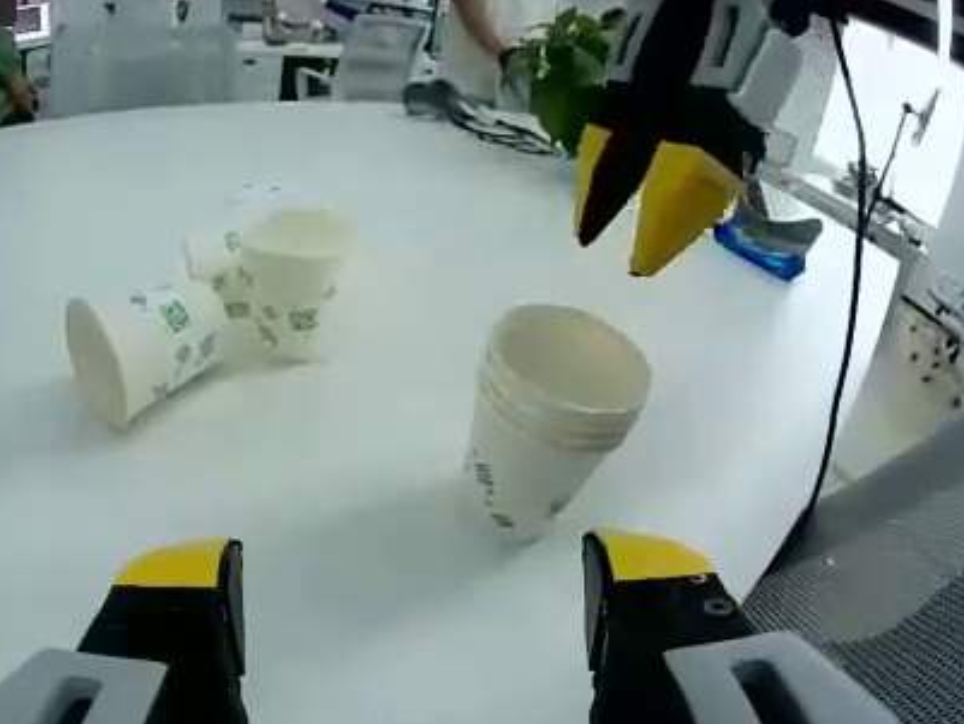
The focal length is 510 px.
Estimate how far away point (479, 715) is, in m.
0.154
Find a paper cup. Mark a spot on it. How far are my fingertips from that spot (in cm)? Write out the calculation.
Where the fingertips would meet: pixel (399, 502), depth ≈ 12.4 cm
Paper cup: pixel (296, 246), depth ≈ 30.8 cm
Ahead = object depth − fingertip depth = 30.8 − 12.4 = 18.4 cm
Right of the fingertips ≈ -6.7 cm
Down from the fingertips ≈ -8.7 cm
Straight-line distance = √(ahead² + right² + down²) = √(18.4² + (-6.7)² + (-8.7)²) = 21.4 cm
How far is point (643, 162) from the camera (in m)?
0.192
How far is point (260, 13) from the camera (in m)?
3.932
